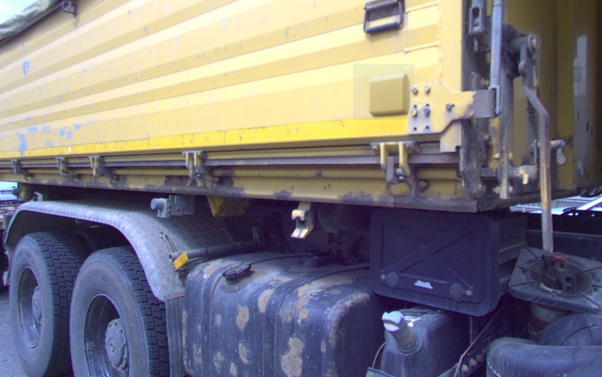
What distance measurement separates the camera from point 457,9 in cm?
106

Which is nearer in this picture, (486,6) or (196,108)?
(486,6)

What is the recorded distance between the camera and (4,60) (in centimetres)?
355

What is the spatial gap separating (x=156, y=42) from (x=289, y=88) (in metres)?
0.53

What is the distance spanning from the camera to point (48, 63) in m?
2.89

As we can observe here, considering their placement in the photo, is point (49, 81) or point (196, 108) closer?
point (196, 108)

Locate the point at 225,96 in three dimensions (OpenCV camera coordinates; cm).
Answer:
(-32, -38, 191)

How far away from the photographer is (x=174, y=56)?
5.25ft

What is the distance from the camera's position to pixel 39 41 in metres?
3.00

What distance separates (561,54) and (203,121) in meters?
1.36

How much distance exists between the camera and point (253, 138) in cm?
155

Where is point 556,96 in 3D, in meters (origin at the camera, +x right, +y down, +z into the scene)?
(0.69, -0.24, 1.16)

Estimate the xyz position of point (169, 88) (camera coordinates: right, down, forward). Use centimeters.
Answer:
(-48, -35, 164)

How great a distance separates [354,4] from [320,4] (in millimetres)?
115

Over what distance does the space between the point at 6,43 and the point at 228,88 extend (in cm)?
258

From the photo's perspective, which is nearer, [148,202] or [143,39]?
[143,39]

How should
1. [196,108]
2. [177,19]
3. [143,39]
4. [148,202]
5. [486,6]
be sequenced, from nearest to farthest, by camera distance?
[486,6]
[177,19]
[143,39]
[196,108]
[148,202]

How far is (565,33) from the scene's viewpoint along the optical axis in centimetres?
116

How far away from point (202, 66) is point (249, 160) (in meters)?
0.39

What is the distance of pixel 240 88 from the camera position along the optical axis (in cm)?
187

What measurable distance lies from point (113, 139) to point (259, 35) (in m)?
1.04

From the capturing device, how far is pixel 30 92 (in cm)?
312

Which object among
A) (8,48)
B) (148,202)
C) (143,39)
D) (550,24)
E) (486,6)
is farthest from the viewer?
(8,48)
